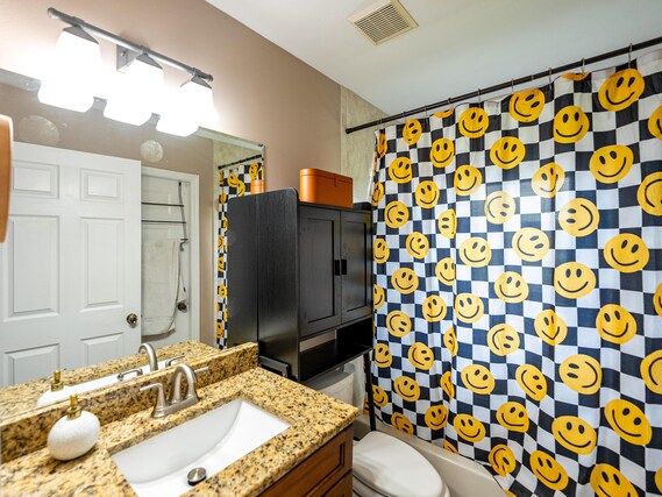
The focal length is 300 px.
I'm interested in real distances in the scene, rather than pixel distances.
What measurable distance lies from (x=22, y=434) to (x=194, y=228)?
0.75 m

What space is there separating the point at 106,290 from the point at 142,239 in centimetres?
20

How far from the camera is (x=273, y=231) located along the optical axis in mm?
1287

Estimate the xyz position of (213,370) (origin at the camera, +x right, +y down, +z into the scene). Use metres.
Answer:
(-0.46, 0.47, 1.12)

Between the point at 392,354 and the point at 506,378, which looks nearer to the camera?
the point at 506,378

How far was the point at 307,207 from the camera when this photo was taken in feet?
4.26

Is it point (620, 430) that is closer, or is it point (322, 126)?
point (620, 430)

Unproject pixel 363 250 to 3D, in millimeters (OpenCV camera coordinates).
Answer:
(184, 13, 1734)

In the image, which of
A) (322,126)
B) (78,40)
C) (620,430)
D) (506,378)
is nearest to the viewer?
(78,40)

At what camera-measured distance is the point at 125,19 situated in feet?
3.31

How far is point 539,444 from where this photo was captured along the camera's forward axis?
1447mm

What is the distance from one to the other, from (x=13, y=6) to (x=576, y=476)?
265 cm

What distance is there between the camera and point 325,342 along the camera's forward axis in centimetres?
183

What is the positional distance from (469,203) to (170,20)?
5.21ft

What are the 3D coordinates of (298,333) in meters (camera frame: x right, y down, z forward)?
(-0.14, 0.35, 1.23)

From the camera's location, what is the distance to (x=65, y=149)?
0.85m

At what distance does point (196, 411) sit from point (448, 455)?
1.47 meters

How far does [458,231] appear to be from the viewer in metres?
1.66

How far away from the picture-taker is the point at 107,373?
3.05ft

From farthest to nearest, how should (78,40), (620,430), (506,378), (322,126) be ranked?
(322,126) → (506,378) → (620,430) → (78,40)

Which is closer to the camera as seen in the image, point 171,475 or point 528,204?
point 171,475

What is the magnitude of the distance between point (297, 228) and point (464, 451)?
1527mm

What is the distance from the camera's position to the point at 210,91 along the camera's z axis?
117cm
